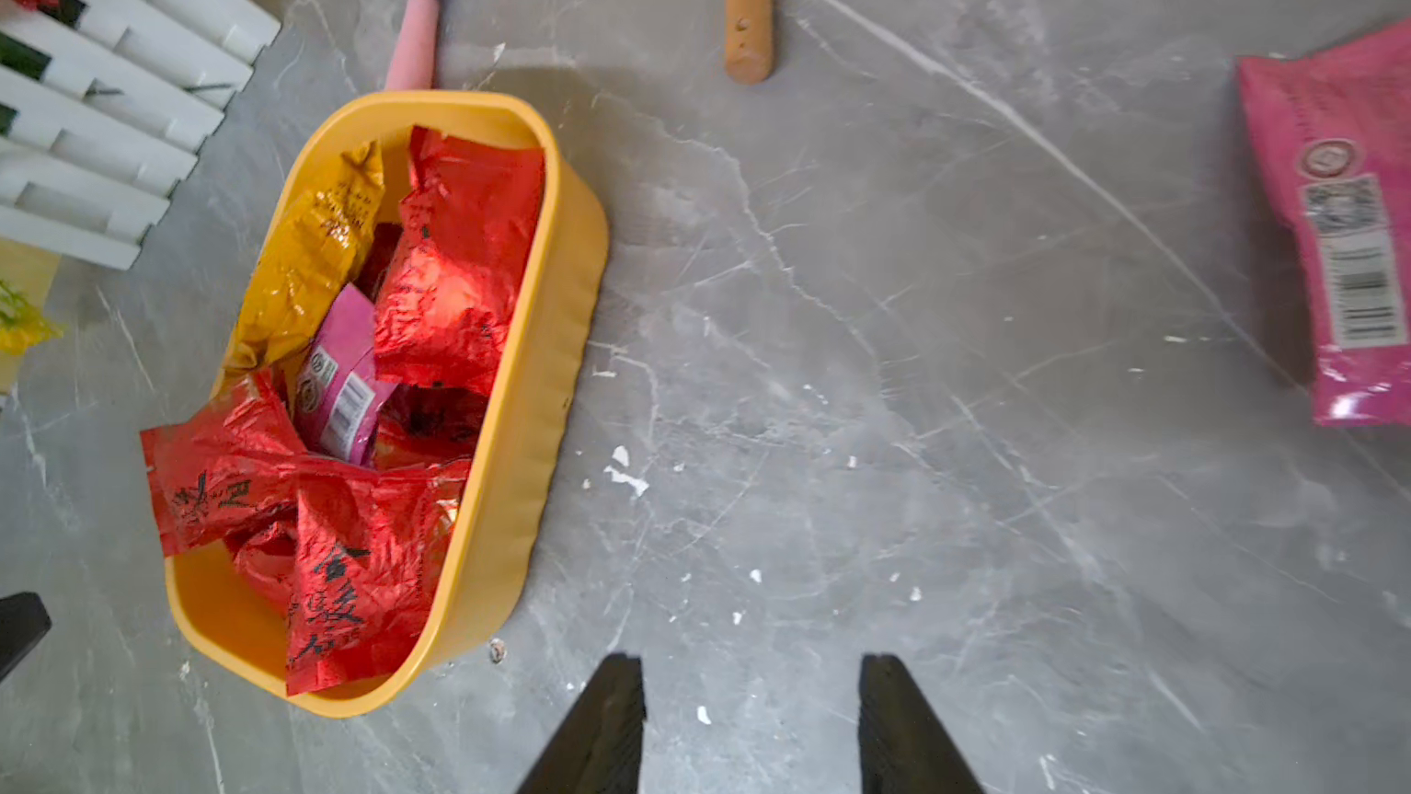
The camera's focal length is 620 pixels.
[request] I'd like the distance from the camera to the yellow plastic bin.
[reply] approx. 24.9 cm
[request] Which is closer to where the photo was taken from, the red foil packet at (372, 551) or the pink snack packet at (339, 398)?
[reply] the red foil packet
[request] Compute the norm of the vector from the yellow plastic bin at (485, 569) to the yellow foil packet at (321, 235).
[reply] approx. 15.6 cm
